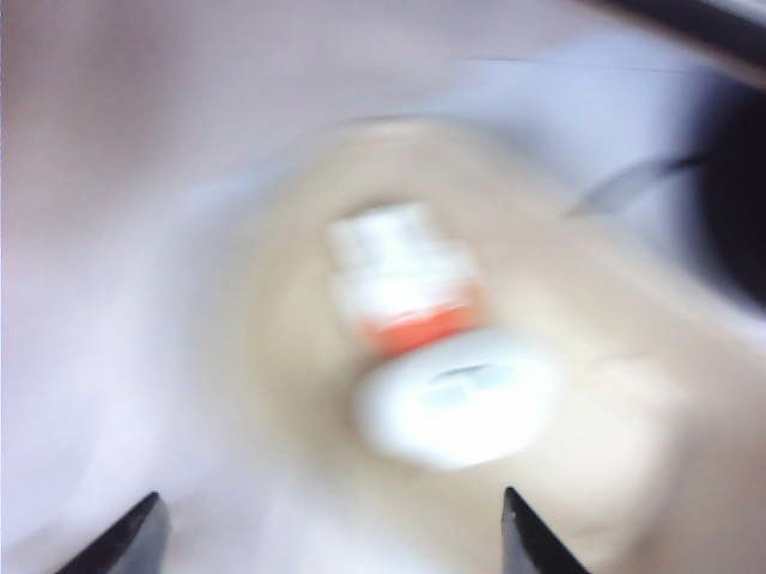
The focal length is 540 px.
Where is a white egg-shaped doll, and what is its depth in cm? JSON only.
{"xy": [455, 408], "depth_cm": 17.5}
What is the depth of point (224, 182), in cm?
20.4
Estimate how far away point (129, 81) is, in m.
0.205
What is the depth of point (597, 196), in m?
0.212
